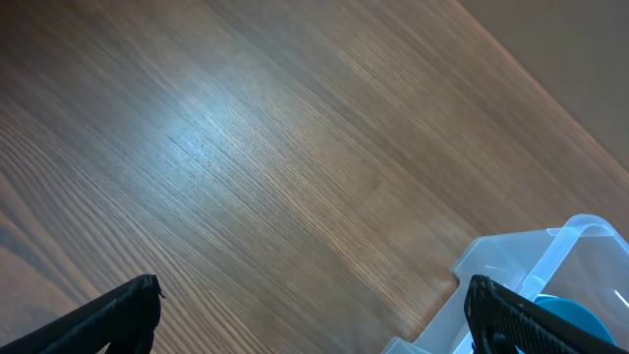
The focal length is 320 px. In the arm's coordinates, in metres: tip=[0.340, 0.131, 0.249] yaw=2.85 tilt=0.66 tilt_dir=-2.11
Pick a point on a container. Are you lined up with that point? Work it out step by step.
Container: pixel (541, 257)
Spot straight below the gripper: (269, 251)
Gap right in the image ≈ 0.217 m
Gap up in the image ≈ 0.000 m
Image right, in the arm's axes = (cos(yaw), sin(yaw)) = (cos(2.85), sin(2.85)) = (-0.958, 0.287)
Image up, in the arm's axes = (-sin(yaw), cos(yaw)) = (-0.287, -0.958)
Move = gap right × image right + gap up × image up = 0.217 × (-0.958, 0.287) + 0.000 × (-0.287, -0.958) = (-0.208, 0.062) m
Goal = tip + move = (0.340, 0.131) + (-0.208, 0.062) = (0.132, 0.193) m
Length of the move = √((-0.208)² + 0.062²) = 0.217 m
Lined up (within 0.02 m)? 0.217 ≥ 0.02, so no
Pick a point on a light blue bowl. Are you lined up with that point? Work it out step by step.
Light blue bowl: pixel (575, 314)
Spot straight below the gripper: (269, 251)
Gap right in the image ≈ 0.314 m
Gap up in the image ≈ -0.061 m
Image right, in the arm's axes = (cos(yaw), sin(yaw)) = (cos(2.85), sin(2.85)) = (-0.958, 0.287)
Image up, in the arm's axes = (-sin(yaw), cos(yaw)) = (-0.287, -0.958)
Move = gap right × image right + gap up × image up = 0.314 × (-0.958, 0.287) + (-0.061) × (-0.287, -0.958) = (-0.283, 0.149) m
Goal = tip + move = (0.340, 0.131) + (-0.283, 0.149) = (0.057, 0.280) m
Length of the move = √((-0.283)² + 0.149²) = 0.320 m
Lined up (within 0.02 m)? 0.320 ≥ 0.02, so no
